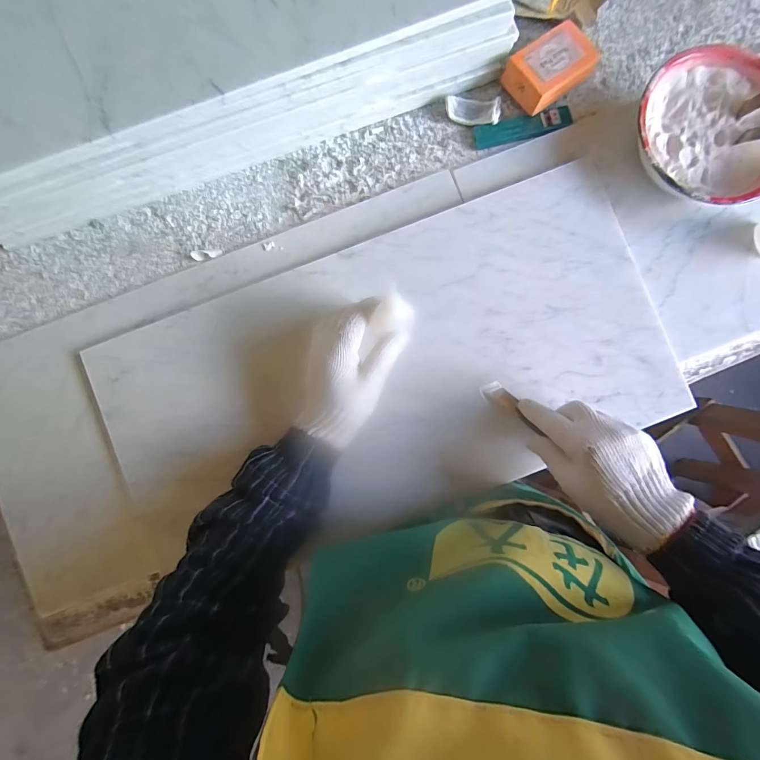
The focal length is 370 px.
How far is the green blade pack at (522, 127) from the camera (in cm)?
43.1
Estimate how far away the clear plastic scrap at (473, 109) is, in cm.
43.2
